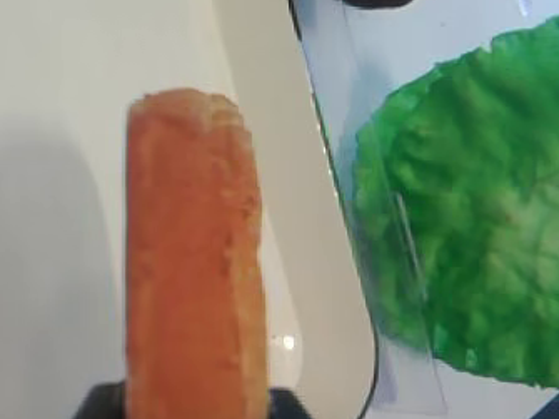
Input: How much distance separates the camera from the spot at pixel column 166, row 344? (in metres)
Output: 0.094
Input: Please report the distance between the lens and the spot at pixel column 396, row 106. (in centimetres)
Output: 31.3
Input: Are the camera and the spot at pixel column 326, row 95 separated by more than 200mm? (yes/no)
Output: Yes
